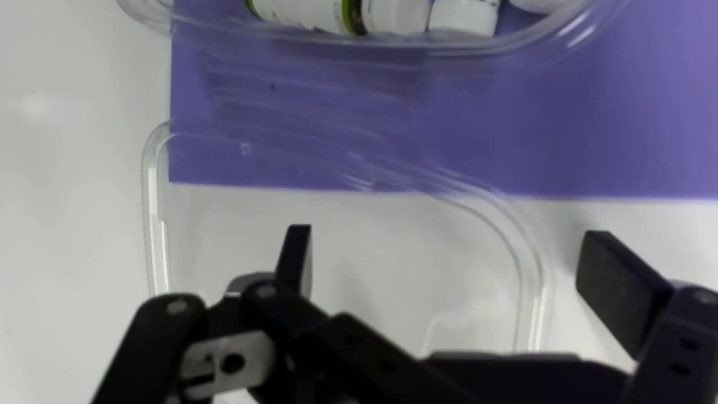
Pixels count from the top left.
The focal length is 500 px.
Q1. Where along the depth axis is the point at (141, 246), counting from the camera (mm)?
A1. 276

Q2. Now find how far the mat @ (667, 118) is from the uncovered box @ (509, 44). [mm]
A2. 55

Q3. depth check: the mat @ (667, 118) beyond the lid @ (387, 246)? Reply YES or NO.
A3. NO.

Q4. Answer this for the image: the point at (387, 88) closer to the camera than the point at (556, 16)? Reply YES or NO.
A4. NO.

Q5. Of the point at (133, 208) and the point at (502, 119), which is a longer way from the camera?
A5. point at (133, 208)

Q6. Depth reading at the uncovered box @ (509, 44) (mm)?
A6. 174

